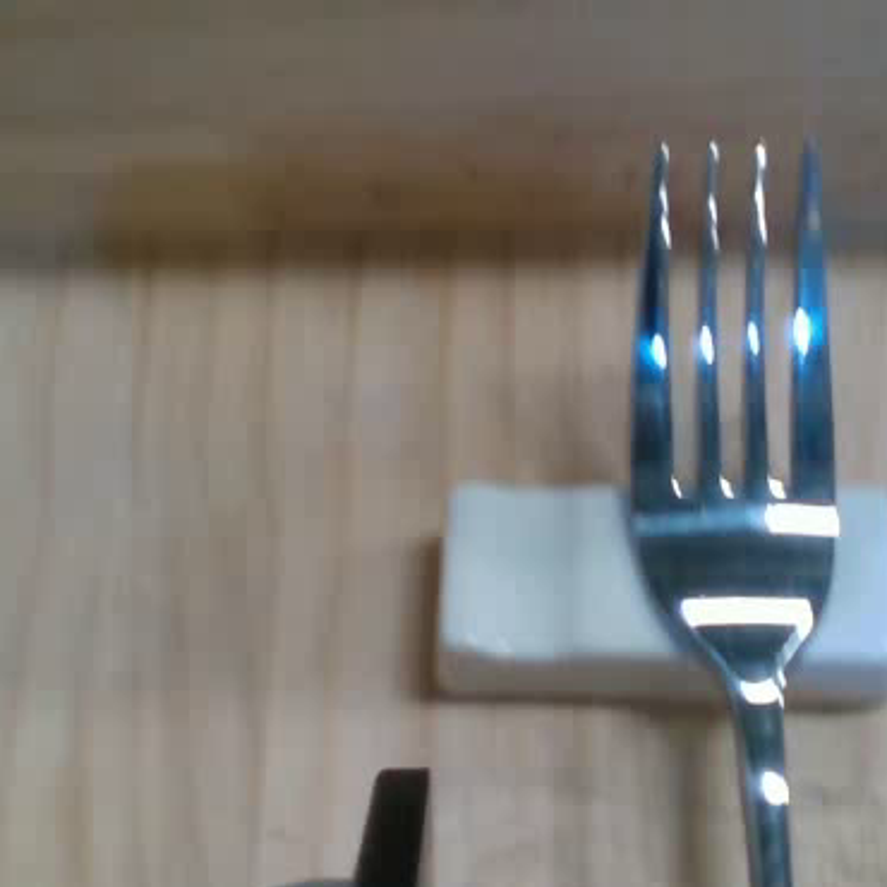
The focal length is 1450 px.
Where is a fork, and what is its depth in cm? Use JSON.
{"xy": [734, 562], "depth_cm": 22.6}
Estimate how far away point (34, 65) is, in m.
0.240
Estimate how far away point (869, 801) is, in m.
0.229
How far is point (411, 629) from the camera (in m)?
0.245
